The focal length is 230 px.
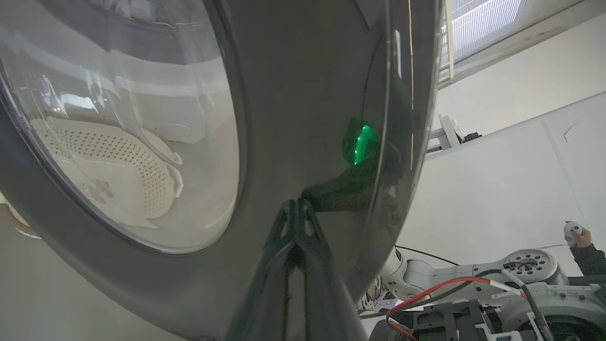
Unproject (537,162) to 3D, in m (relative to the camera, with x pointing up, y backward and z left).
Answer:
(0.019, -1.427, -1.522)

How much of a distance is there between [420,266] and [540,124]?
5.363ft

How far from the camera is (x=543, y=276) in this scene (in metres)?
0.363

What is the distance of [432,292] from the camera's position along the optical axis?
44.8 cm

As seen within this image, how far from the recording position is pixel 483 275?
16.68 inches

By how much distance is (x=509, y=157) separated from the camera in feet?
4.890

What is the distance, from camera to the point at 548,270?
366 millimetres

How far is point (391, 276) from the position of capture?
0.493m

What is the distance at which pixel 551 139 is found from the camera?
1382mm

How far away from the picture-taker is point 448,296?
0.433 meters

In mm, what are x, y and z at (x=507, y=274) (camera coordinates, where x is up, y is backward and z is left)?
(-195, -397, -369)

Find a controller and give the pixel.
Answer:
(574,228)
